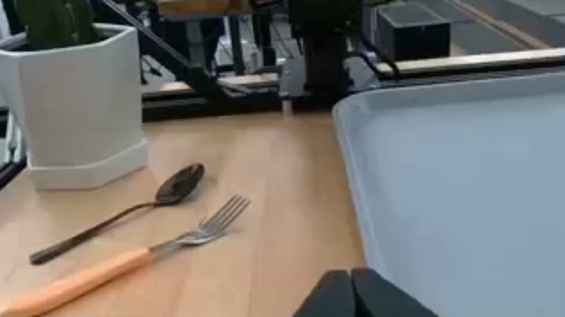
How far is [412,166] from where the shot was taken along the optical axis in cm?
52.9

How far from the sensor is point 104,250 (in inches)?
18.01

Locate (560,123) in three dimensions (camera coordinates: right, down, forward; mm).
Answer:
(283, -35, 582)

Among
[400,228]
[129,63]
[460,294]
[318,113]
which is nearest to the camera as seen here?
[460,294]

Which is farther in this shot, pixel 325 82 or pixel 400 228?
pixel 325 82

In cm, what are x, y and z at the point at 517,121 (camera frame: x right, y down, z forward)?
(24.6, -3.8, 60.0)

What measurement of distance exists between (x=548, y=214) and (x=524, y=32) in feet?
11.495

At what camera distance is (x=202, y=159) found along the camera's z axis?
61.7 cm

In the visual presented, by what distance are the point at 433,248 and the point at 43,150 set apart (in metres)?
0.380

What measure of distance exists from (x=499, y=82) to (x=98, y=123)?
0.447m

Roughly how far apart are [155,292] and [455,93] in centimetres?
44.0

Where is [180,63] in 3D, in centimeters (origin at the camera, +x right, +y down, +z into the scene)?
(-12.8, -12.0, 75.1)

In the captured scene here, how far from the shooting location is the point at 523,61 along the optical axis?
748mm

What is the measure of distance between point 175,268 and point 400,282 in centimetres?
16.2

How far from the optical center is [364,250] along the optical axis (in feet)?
1.224

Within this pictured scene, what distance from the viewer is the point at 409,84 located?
72.1cm

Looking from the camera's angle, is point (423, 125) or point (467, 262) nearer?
point (467, 262)

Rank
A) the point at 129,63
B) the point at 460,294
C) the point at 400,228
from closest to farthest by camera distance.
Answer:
the point at 460,294 < the point at 400,228 < the point at 129,63

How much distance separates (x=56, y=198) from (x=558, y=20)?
3960 mm

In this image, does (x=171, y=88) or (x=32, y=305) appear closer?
(x=32, y=305)

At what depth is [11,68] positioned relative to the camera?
0.535m

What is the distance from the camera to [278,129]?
67.7 centimetres

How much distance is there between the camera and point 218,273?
0.405 metres
